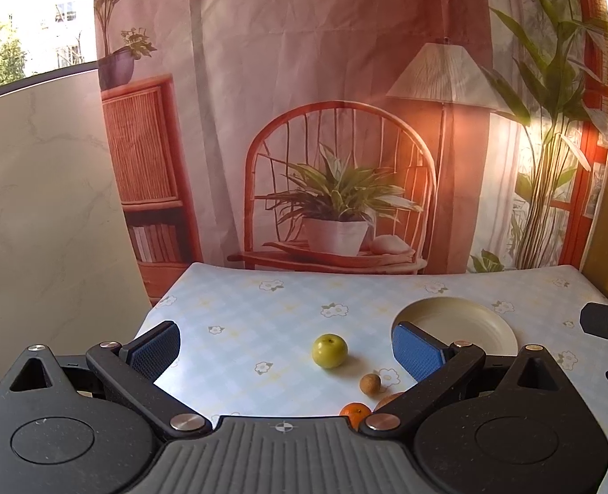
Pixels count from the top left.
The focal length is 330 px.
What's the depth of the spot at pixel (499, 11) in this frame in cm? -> Depth: 44.6 centimeters.
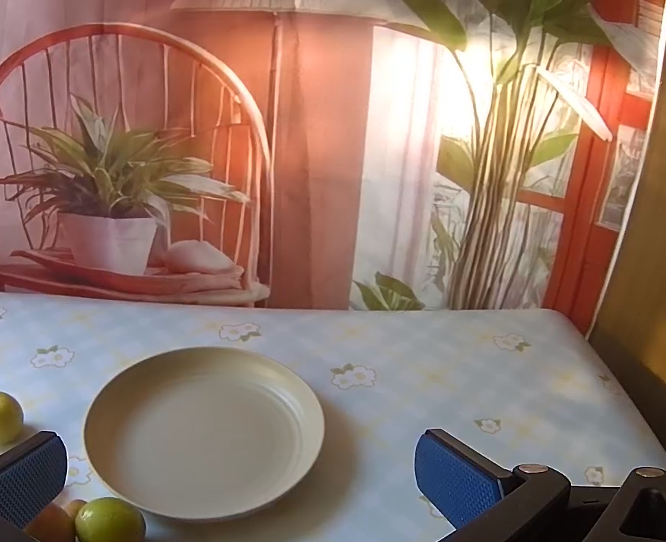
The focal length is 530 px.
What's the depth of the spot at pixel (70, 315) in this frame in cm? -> Depth: 56.5 centimeters.
